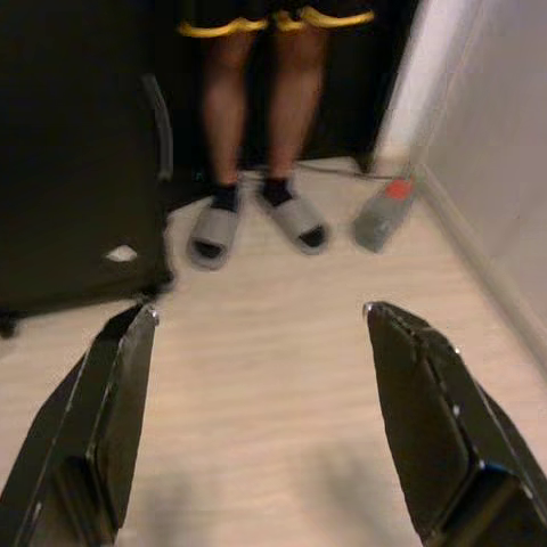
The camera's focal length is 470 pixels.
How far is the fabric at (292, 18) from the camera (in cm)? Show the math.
Real span ≈ 35.8 cm
Opposite edges: (182, 18), (373, 18)
Span in pixels = 373 - 182 = 191 px
Depth = focal length × real span / span in pixels = 470 × 35.8 / 191 = 88.1 cm
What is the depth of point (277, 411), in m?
0.945
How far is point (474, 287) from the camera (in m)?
1.146
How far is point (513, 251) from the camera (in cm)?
103.6
